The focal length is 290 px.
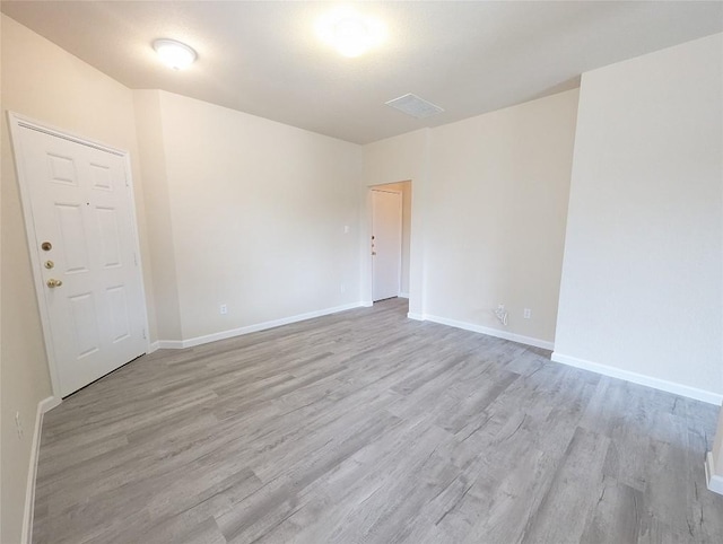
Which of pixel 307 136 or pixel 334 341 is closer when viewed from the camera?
pixel 334 341

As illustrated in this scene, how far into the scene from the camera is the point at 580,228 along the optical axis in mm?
2791

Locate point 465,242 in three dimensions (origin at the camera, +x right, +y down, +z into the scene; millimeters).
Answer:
(1417, -406, 4000)

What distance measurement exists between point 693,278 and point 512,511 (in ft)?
7.72

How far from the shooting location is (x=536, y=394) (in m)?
2.46

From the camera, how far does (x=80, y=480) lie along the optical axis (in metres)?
1.61

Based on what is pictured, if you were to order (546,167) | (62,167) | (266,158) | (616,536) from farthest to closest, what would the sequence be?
(266,158)
(546,167)
(62,167)
(616,536)

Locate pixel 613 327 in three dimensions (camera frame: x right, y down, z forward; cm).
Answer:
(231, 51, 270)

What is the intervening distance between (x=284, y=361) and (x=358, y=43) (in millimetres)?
2861

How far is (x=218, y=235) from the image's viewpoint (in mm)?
3586

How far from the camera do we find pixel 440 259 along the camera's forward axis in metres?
4.30

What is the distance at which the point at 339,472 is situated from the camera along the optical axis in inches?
65.5

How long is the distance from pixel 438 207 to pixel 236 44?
2.97m

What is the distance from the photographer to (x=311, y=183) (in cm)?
444

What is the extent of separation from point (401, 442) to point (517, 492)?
665 mm

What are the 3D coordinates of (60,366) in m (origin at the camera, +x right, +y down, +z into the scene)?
(-2.43, 0.76, 2.38)

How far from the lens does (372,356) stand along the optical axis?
3.19 meters

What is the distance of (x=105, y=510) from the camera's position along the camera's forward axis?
4.69 ft

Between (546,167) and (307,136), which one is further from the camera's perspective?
(307,136)

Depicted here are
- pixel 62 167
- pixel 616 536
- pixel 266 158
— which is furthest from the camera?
pixel 266 158

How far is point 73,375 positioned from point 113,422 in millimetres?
778

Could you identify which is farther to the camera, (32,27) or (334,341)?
(334,341)

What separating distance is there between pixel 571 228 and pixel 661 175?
0.71m
